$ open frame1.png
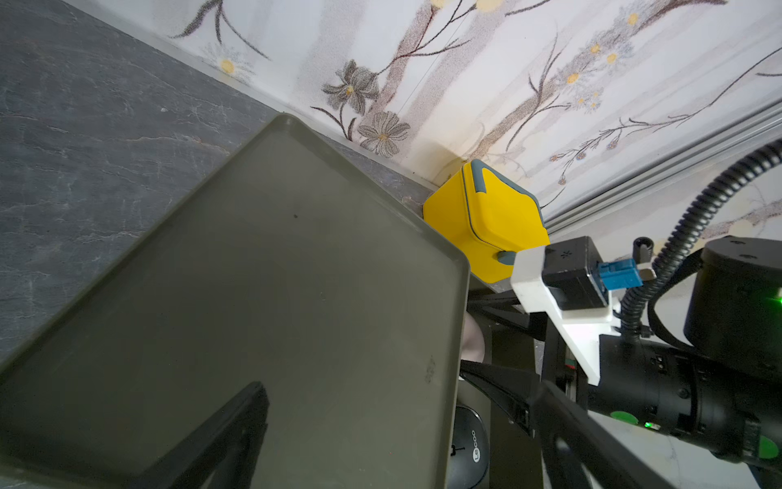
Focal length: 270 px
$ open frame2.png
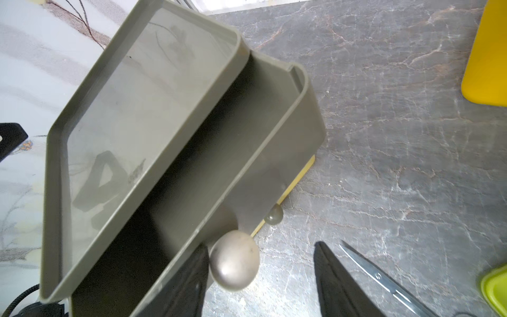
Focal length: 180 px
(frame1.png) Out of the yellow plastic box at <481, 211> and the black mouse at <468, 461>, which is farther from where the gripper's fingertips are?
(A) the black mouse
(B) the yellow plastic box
B
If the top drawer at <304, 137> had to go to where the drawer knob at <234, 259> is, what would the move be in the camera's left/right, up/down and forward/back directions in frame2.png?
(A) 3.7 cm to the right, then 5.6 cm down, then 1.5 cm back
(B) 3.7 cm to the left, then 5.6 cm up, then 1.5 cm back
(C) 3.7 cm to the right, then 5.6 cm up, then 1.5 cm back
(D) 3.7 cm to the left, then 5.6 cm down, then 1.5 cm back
D
